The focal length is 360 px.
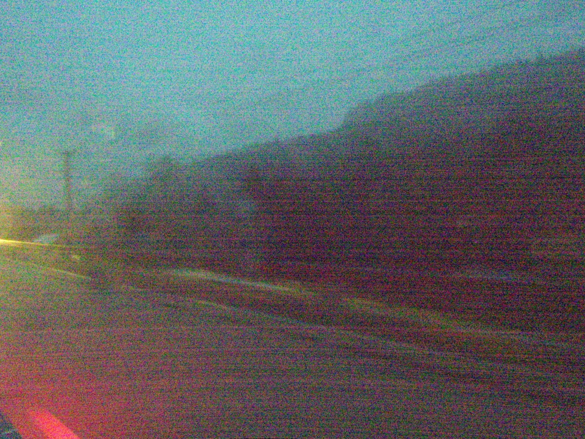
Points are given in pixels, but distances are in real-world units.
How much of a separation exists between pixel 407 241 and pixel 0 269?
1643 centimetres

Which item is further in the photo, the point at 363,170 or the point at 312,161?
the point at 312,161

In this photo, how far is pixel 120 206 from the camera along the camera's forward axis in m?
39.6

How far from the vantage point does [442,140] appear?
55.8ft

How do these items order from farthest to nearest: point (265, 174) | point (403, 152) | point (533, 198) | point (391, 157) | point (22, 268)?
point (265, 174)
point (391, 157)
point (403, 152)
point (533, 198)
point (22, 268)

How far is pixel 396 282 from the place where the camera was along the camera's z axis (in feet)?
58.5

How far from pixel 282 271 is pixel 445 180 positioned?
10.3m

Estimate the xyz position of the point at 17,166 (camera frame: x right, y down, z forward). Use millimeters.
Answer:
(-2684, -500, 3390)

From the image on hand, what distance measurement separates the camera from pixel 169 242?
111 feet

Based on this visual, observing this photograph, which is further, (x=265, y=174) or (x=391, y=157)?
(x=265, y=174)

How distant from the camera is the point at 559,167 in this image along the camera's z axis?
16023 mm

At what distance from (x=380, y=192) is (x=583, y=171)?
863 centimetres

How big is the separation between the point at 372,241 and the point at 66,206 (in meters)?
19.6

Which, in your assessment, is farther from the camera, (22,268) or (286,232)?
(286,232)

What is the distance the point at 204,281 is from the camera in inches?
821

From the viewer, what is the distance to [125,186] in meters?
41.0

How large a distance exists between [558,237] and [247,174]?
5637 centimetres

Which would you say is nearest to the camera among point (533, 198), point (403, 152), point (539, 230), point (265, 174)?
point (539, 230)

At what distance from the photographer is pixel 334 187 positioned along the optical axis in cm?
2335

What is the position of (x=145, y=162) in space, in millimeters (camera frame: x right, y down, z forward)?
(-28451, -10630, 68915)

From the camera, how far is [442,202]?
698 inches

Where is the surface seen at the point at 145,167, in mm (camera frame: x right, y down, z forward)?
(-28162, -9652, 68175)

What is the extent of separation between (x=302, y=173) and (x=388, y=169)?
18.0ft
